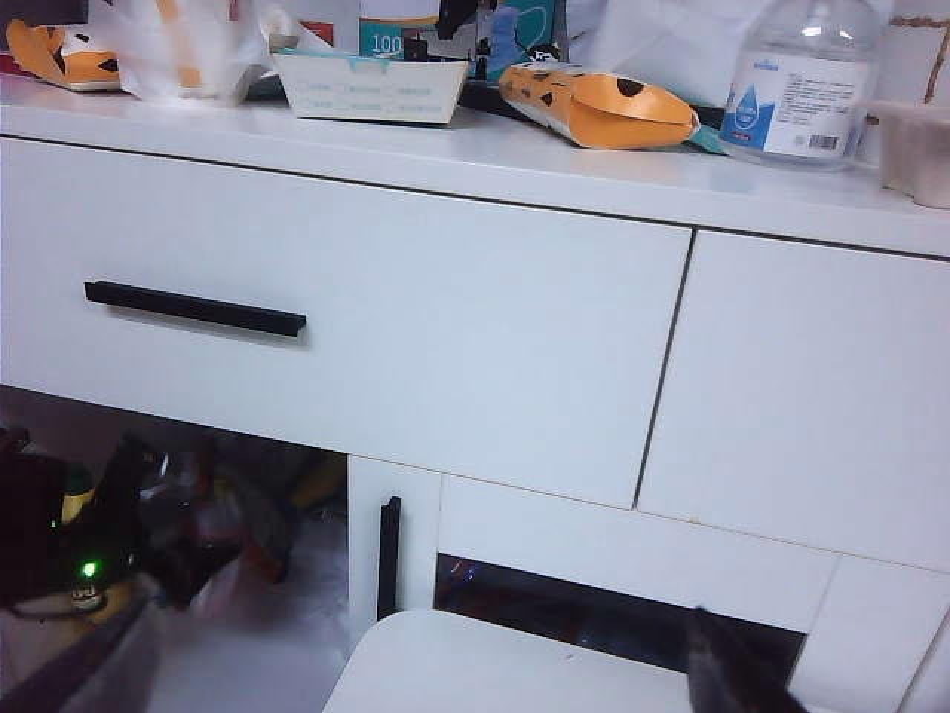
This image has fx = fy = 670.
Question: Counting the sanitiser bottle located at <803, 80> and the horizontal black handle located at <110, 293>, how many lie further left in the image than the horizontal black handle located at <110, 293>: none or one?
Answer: none

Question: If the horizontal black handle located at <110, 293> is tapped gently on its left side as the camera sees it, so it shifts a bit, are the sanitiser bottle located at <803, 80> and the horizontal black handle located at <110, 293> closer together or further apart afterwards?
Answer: closer together

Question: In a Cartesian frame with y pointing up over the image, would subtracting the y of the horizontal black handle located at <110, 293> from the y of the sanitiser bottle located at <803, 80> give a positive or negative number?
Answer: positive

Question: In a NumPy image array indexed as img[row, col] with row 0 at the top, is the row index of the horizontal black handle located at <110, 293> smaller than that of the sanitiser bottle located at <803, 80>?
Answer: no

